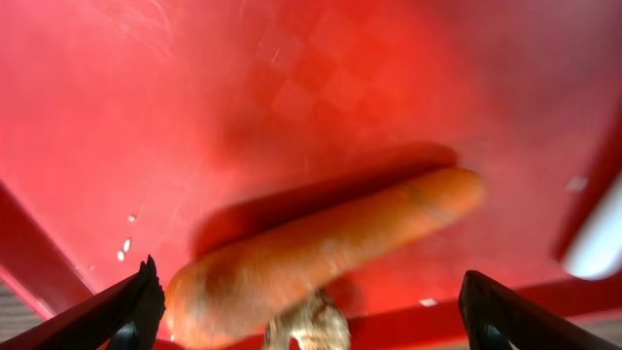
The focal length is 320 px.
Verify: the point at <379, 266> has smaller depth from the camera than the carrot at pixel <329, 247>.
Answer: Nope
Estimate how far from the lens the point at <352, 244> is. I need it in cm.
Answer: 11.1 cm
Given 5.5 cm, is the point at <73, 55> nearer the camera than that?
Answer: Nope
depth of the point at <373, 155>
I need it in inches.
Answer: 4.8 in
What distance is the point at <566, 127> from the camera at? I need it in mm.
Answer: 118 mm
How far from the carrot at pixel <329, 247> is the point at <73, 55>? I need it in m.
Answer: 0.107 m
